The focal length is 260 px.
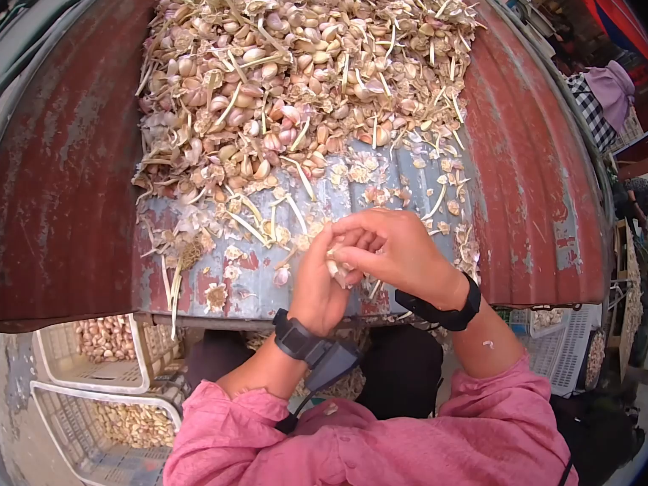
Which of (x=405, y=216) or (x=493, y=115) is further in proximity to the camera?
(x=493, y=115)

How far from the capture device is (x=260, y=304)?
334 mm

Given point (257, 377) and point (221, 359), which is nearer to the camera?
point (257, 377)

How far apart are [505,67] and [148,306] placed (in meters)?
0.711

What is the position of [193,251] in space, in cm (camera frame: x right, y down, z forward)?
(-17.3, 1.1, 31.5)

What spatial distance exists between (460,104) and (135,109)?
595mm

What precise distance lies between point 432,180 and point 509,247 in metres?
0.186

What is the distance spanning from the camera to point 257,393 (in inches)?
9.37

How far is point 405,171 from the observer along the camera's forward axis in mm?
443

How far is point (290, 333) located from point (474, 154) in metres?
0.462

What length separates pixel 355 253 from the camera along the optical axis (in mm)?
249

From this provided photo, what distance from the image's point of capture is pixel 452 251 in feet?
1.384

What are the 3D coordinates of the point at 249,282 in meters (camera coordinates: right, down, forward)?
(-0.100, 0.053, 0.339)

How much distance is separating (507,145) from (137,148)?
0.601 m

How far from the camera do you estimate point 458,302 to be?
0.728ft

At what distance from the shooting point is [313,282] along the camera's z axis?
0.864 ft

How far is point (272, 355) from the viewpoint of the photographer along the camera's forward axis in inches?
10.19

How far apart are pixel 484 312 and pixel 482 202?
0.262 metres

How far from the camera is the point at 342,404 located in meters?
0.415

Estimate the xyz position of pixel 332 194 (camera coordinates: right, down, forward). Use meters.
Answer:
(0.013, -0.074, 0.396)

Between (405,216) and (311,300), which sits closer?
(405,216)
